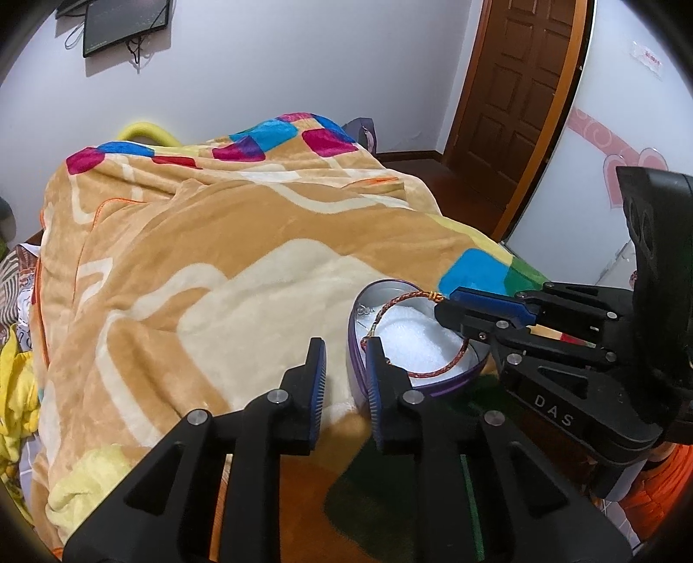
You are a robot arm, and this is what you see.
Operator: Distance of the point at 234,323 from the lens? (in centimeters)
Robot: 18.8 cm.
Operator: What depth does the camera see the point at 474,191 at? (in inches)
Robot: 68.6 in.
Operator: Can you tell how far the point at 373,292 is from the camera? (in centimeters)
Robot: 19.7 cm.
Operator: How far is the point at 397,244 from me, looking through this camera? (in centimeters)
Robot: 26.8 cm.
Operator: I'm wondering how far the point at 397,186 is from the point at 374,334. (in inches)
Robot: 13.9 in.
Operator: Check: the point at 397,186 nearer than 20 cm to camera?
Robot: No.
